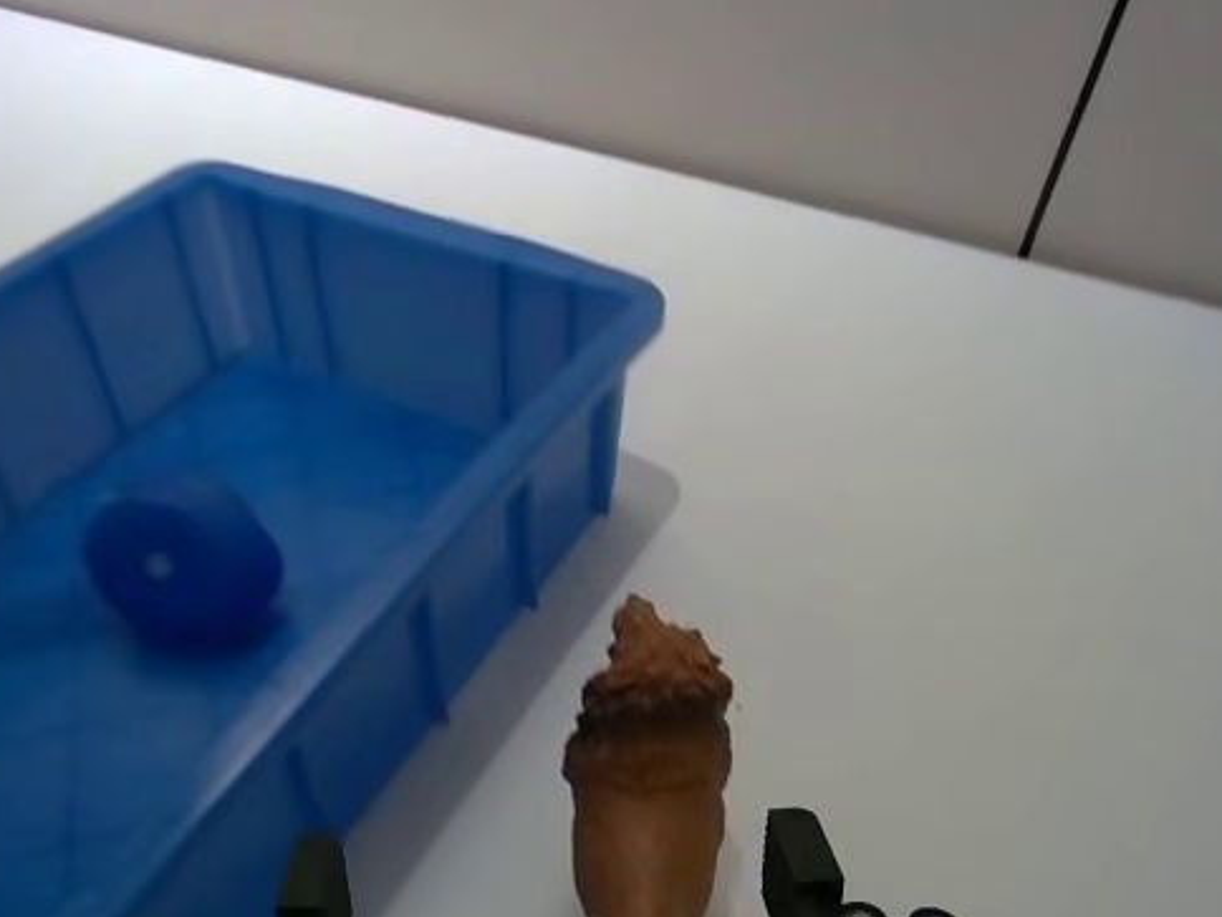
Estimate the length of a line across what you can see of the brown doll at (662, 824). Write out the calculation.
Physical size ~ 2.9 cm
Edges: (574, 824), (723, 824)
Size in pixels = 723 - 574 = 149 px
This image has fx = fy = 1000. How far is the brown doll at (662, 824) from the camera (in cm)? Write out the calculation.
Depth = focal length * physical size / size in pixels = 1000 * 2.9 / 149 = 19.5 cm
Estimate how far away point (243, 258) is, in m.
0.35
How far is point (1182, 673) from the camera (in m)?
0.28
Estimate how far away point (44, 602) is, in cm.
29.2
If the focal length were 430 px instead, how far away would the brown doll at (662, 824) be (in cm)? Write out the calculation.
Depth = focal length * physical size / size in pixels = 430 * 2.9 / 149 = 8.4 cm
